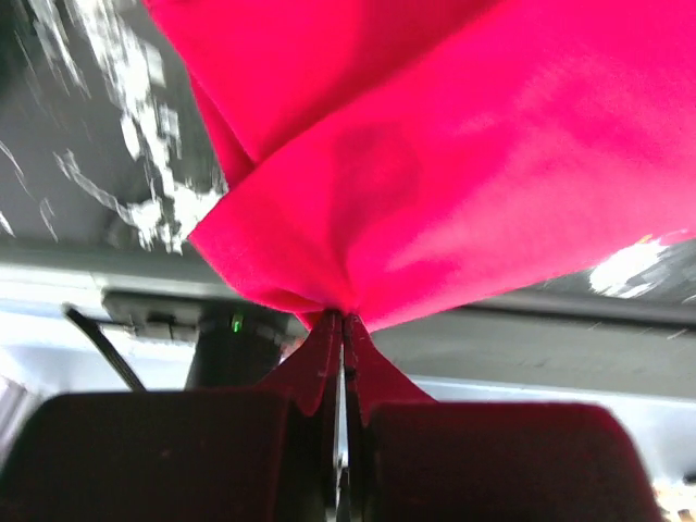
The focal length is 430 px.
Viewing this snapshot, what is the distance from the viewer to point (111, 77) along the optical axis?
16.7 cm

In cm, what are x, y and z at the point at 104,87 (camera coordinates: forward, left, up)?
(17.1, 9.9, 7.2)

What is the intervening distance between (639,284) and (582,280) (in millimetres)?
36

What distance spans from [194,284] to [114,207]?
7.9cm

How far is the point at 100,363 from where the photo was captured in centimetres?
42.7

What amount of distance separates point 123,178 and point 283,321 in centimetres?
14.5

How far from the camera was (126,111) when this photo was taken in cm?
18.0

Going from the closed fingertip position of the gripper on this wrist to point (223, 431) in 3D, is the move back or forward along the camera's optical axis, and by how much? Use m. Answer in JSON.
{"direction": "back", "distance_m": 0.112}

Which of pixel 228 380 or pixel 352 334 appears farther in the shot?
pixel 228 380

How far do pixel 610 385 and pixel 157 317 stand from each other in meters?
0.397

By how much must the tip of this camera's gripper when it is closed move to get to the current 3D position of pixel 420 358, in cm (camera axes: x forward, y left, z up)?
(21.0, -6.2, -6.0)

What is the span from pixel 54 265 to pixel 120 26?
0.195 metres

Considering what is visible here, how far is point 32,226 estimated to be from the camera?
0.249m

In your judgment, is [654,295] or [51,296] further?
[51,296]

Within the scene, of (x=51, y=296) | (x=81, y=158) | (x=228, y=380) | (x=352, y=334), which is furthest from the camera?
(x=51, y=296)

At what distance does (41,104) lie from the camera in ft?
0.588

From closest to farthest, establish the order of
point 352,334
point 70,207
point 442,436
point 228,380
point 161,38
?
point 442,436
point 352,334
point 161,38
point 70,207
point 228,380

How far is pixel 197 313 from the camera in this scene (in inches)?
11.72

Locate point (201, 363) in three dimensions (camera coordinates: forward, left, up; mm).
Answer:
(268, 94, -63)

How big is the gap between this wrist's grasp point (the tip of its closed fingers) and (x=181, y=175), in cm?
11.9

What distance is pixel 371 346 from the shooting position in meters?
0.106

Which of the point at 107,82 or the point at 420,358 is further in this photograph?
the point at 420,358

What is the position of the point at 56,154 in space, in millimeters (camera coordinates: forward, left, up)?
(202, 141, 53)

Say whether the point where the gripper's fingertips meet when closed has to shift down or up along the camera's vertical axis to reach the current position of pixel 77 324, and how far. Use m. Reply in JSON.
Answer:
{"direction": "down", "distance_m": 0.028}

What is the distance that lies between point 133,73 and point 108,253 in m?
0.142

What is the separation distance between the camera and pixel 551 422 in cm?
3.3

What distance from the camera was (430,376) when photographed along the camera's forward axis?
390 millimetres
